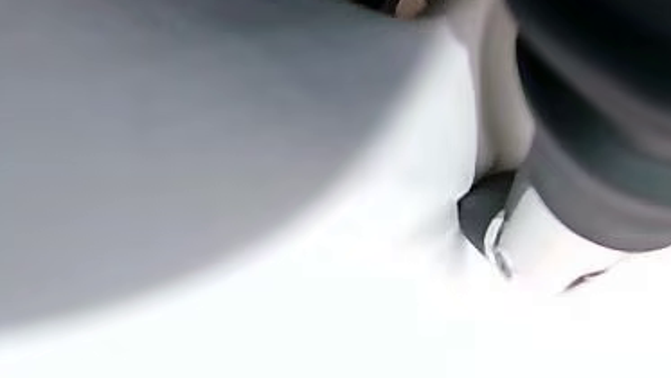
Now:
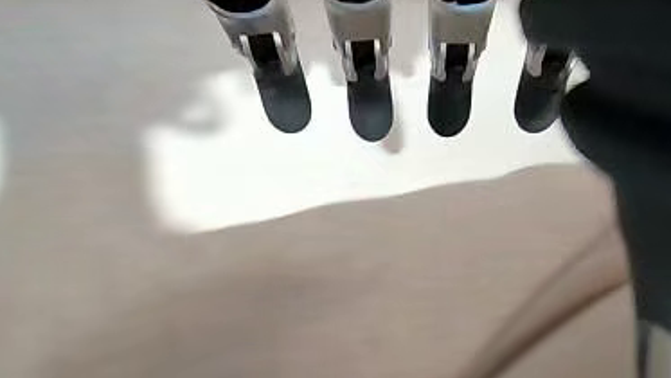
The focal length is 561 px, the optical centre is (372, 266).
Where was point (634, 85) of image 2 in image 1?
on the gripper
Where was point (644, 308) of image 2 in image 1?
on the gripper
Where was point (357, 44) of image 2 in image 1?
moved
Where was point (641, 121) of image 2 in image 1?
on the gripper
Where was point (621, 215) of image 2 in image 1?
on the gripper
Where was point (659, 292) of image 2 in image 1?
on the gripper
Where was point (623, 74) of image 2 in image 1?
on the gripper
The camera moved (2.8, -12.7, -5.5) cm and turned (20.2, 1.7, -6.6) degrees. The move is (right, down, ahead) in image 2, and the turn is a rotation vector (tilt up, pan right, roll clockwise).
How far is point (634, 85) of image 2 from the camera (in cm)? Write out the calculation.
Same point in image 1: it moves with the camera, so can't triangulate
Estimated depth ≈ 6.1 cm
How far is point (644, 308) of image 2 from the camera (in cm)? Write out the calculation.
Same point in image 1: it moves with the camera, so can't triangulate
Estimated depth ≈ 8.0 cm
